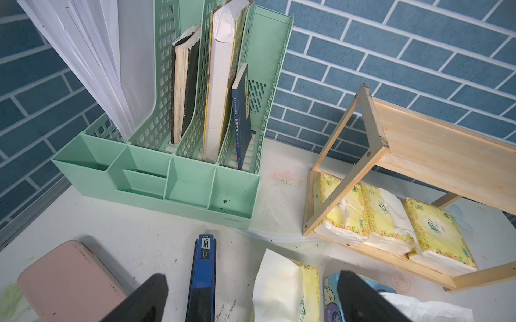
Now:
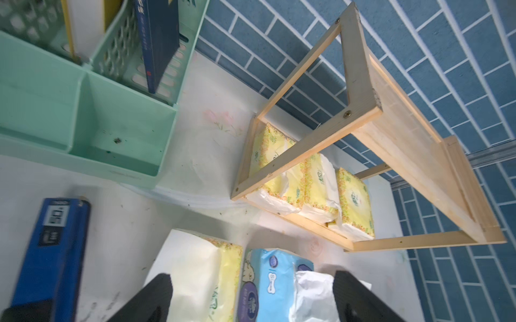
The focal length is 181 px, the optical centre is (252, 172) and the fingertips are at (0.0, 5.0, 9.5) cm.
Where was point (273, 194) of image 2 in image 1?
[337, 225]
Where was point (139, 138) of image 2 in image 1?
[236, 198]
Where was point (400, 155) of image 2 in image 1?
[429, 171]
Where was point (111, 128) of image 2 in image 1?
[221, 194]
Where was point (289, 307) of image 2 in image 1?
out of view
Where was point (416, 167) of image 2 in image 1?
[452, 177]
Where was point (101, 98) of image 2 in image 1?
[219, 178]
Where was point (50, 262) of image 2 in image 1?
[207, 267]
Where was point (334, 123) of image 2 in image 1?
[363, 161]
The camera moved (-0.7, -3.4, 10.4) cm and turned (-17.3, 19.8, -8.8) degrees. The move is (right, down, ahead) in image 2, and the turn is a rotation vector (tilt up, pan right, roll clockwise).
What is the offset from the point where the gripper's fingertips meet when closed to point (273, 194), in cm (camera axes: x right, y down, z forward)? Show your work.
Same point in image 1: (337, 225)
Lens distortion: small, but non-square pixels can throw off triangulation
Estimated depth ~ 26.7 cm
Right of the camera ~ 3.2 cm
Down from the camera ~ 3.0 cm
From the fingertips = (right, down, depth) - fingertips = (3.2, 3.0, 26.7) - (0.0, 5.0, 9.5) = (3.2, -2.0, 17.2) cm
Is that point where the fingertips would close? no
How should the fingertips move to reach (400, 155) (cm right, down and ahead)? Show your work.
Same point in image 1: (429, 171)
Lens distortion: small
With the camera's turn undone = (429, 171) rotated by (17.3, -19.8, 8.8) degrees = (340, 139)
Disparity in x = 340 - 400 = -60 px
Pixels from centre = 340 - 252 = 88 px
Depth = (focal length * move right - pixels from centre * move ahead) / disparity = (181 * (-0.7) - 88 * 10.4) / (-60) = (-126.7 - 915.2) / (-60) = -1041.9 / (-60) = 17.4 cm
Right of the camera ~ 14.4 cm
Down from the camera ~ -1.6 cm
From the fingertips = (right, down, depth) - fingertips = (14.4, -1.6, 17.4) - (0.0, 5.0, 9.5) = (14.4, -6.6, 7.9) cm
Is that point where the fingertips would close? no
